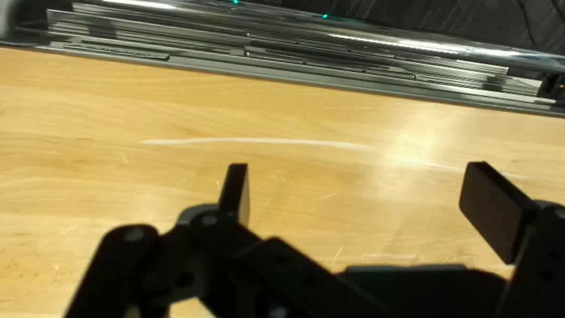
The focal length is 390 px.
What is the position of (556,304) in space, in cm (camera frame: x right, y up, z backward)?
(5.3, -2.8, -7.3)

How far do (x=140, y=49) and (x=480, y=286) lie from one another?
362 mm

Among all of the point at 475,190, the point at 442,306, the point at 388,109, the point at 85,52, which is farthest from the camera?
the point at 388,109

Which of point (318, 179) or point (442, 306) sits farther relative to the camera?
point (318, 179)

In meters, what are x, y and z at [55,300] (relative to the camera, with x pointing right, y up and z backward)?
(-0.250, -0.156, -0.437)

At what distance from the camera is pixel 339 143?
0.399 metres

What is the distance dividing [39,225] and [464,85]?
0.472m

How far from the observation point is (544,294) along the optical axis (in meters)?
0.075

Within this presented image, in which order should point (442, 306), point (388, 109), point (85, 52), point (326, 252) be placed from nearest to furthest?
1. point (442, 306)
2. point (85, 52)
3. point (388, 109)
4. point (326, 252)

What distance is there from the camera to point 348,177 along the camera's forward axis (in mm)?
413

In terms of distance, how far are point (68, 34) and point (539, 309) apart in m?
0.411

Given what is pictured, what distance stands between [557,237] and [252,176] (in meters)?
0.324

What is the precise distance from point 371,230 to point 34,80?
36.3 centimetres

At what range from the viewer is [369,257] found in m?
0.449

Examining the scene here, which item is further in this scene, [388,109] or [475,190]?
[388,109]

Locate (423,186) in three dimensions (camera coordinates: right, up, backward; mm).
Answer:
(155, -31, -423)

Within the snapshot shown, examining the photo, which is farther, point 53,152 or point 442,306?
point 53,152

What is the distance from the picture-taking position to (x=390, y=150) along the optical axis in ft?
1.331

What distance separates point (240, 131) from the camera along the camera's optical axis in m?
0.385

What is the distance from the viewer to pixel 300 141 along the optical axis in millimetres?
394

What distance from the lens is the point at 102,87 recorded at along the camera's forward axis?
1.171 ft

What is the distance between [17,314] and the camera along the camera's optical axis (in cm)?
44.0

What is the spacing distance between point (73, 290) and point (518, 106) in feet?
1.710
